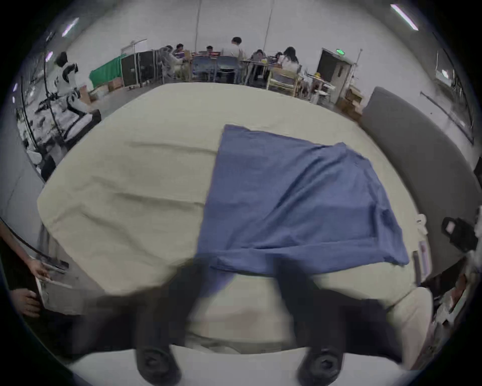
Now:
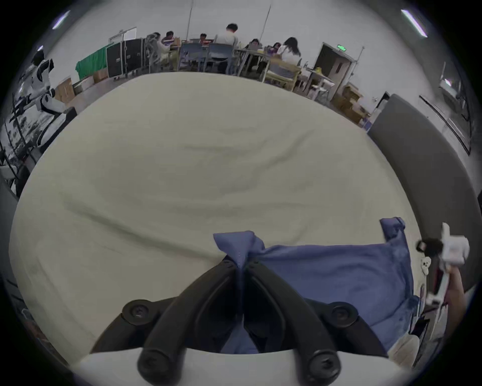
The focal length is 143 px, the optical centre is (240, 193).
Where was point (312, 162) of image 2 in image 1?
[290, 130]
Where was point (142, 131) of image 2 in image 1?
[185, 115]
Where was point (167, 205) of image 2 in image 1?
[206, 140]
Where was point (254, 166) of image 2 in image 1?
[251, 129]
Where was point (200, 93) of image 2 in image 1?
[217, 97]
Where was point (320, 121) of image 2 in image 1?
[305, 113]
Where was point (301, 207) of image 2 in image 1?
[278, 145]
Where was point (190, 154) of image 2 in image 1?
[216, 124]
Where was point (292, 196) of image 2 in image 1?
[273, 141]
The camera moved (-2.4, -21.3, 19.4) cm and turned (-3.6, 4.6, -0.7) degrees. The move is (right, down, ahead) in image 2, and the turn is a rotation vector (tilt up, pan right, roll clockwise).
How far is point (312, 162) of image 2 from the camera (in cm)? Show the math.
Same point in image 1: (290, 130)
Lens distortion: too large to triangulate
Depth by eye ~ 34.1 cm
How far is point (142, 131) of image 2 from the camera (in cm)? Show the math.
Same point in image 1: (185, 115)
Lens distortion: too large to triangulate
Depth by eye ~ 29.0 cm
